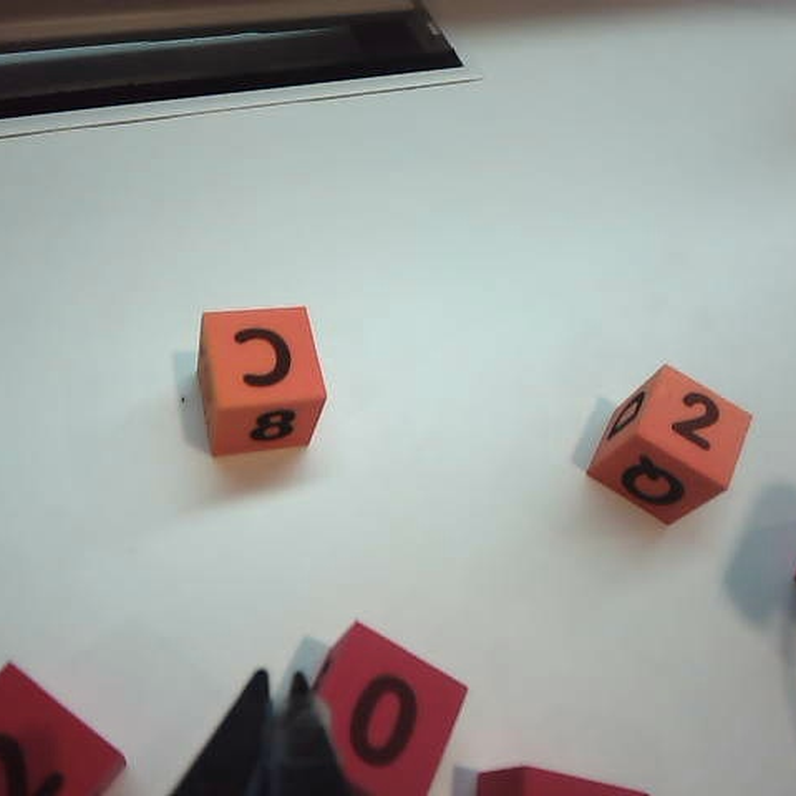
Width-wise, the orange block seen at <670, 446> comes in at 0.067 m.
